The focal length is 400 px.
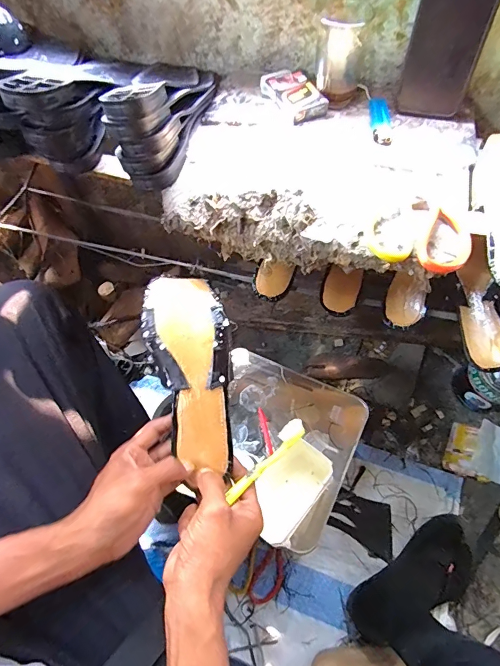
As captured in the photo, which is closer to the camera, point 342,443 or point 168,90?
point 168,90

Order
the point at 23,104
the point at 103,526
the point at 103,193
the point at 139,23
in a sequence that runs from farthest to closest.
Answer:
the point at 103,193, the point at 139,23, the point at 23,104, the point at 103,526

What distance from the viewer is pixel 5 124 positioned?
0.469 meters

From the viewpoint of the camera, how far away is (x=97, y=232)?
0.909 meters

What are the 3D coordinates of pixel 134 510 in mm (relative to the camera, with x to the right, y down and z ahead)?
(-100, 154, 342)

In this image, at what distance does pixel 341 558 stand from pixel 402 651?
0.657ft

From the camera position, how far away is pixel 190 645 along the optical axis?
0.971 feet

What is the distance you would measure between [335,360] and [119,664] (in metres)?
0.637

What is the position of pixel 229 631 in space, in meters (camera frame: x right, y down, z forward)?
(-0.036, 0.526, 0.683)

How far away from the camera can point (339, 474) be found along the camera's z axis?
552mm

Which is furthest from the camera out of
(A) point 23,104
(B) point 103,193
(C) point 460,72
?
(B) point 103,193

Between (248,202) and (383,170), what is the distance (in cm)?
16.8

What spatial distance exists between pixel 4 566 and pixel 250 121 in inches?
21.49

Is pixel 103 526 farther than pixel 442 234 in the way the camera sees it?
No

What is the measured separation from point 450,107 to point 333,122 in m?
0.144

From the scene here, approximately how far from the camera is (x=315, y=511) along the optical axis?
536 mm

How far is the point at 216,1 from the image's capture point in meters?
0.520

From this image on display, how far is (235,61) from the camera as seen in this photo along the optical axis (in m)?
0.575

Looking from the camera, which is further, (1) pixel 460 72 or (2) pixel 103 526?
(1) pixel 460 72

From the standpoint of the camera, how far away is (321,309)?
2.832 feet

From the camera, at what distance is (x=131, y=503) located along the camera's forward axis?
34.0cm

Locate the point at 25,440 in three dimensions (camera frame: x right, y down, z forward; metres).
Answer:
(-0.237, 0.115, 0.421)

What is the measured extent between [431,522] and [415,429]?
6.79 inches
